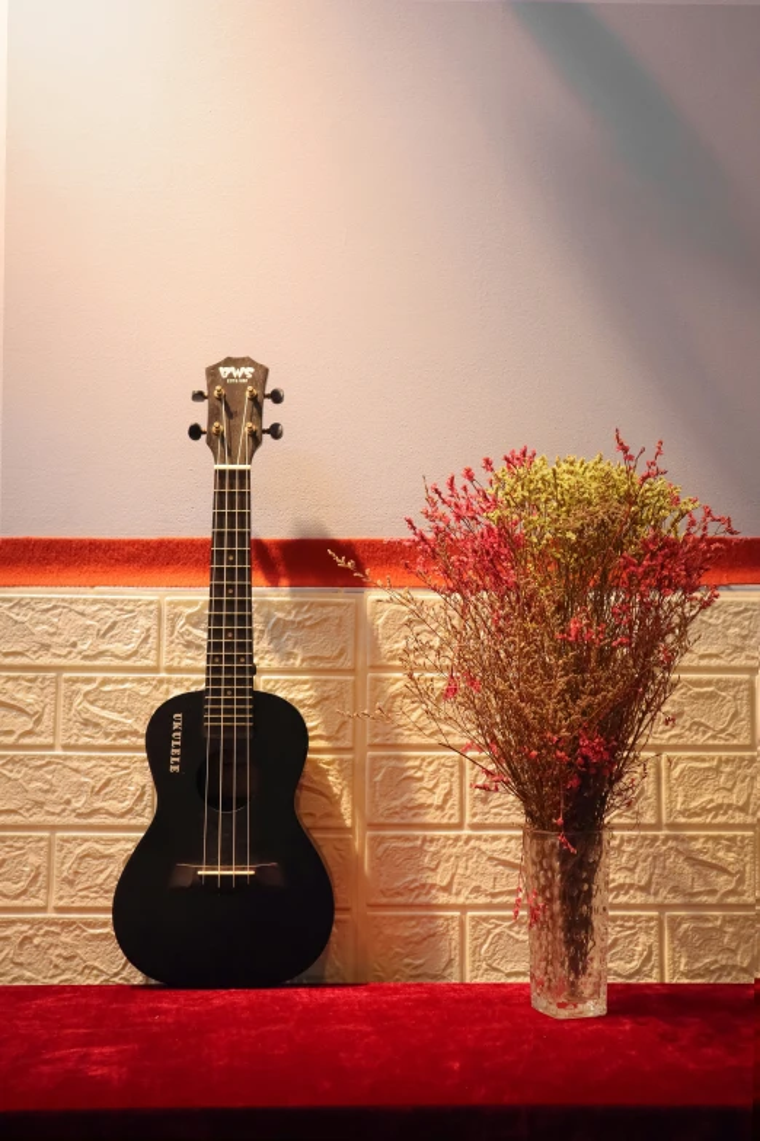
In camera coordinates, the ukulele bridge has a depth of 5.1 feet.
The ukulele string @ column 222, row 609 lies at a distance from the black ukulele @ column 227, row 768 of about 0.5 feet.
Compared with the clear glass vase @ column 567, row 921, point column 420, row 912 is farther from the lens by 0.7 feet.
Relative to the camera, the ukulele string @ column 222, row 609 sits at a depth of 5.3 feet.
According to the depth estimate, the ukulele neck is 5.3 feet from the camera.
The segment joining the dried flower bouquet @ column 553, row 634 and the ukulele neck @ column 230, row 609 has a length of 1.2 feet.
